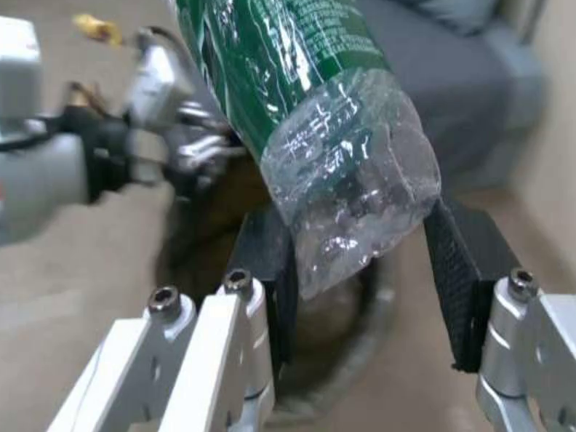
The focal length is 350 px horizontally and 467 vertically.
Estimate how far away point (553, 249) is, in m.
0.867
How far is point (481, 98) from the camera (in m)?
0.885
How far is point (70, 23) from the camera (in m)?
1.358
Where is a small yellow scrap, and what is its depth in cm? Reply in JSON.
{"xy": [92, 26], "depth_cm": 136.1}
